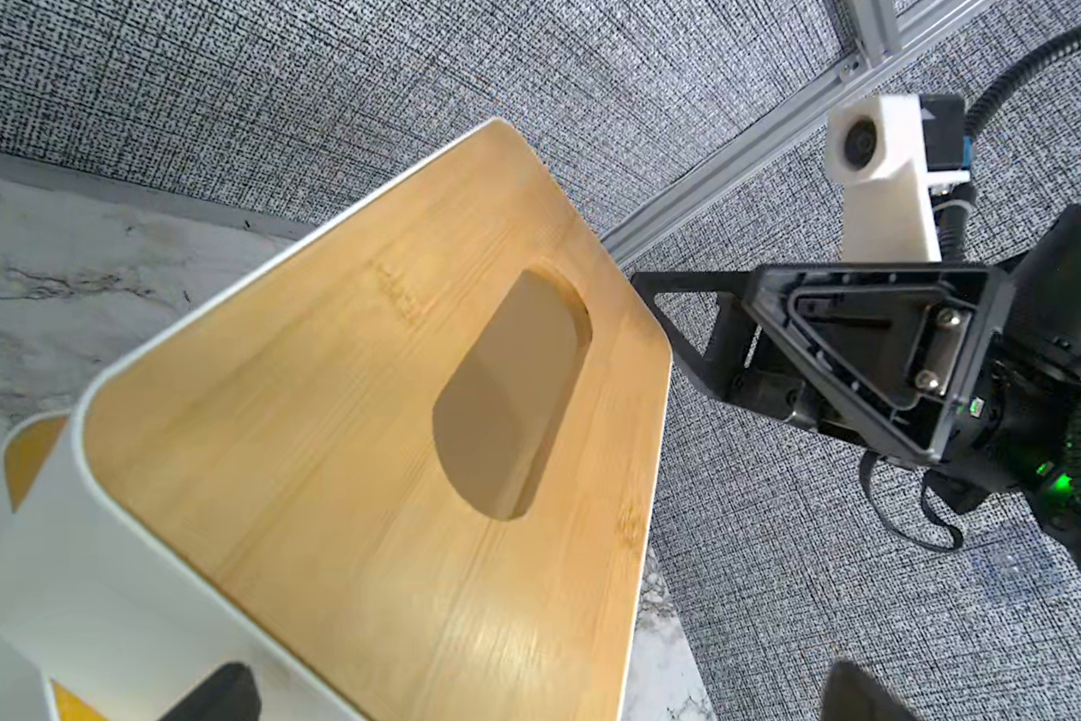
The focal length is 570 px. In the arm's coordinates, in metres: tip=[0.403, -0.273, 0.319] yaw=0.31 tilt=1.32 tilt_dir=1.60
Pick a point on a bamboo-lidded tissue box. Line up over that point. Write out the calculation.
Bamboo-lidded tissue box: pixel (341, 492)
Going straight down, the gripper lands at: (457, 710)
Error right in the image ≈ -0.032 m
Error up in the image ≈ 0.027 m
Image right, in the arm's axes = (cos(yaw), sin(yaw)) = (cos(0.31), sin(0.31)) = (0.952, 0.305)
Image up, in the arm's axes = (-sin(yaw), cos(yaw)) = (-0.305, 0.952)
Move = error right × image right + error up × image up = -0.032 × (0.952, 0.305) + 0.027 × (-0.305, 0.952) = (-0.039, 0.016) m
Target = tip + move = (0.403, -0.273) + (-0.039, 0.016) = (0.364, -0.257) m
Distance to move = √((-0.039)² + 0.016²) = 0.042 m
Lined up before the move (within 0.02 m)? 0.042 ≥ 0.02, so no
